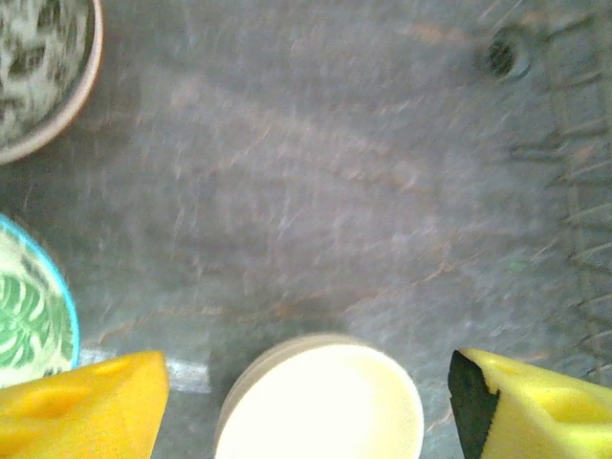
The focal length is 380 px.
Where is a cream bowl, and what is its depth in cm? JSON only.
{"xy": [319, 402], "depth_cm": 25.1}
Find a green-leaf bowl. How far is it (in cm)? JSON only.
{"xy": [29, 320], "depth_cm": 17.5}
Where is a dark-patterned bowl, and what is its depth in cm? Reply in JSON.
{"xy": [38, 66], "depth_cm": 16.7}
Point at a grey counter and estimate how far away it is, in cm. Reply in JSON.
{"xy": [316, 191], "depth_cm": 24.2}
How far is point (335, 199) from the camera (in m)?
0.246
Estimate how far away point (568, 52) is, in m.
0.286
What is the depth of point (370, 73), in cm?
24.3
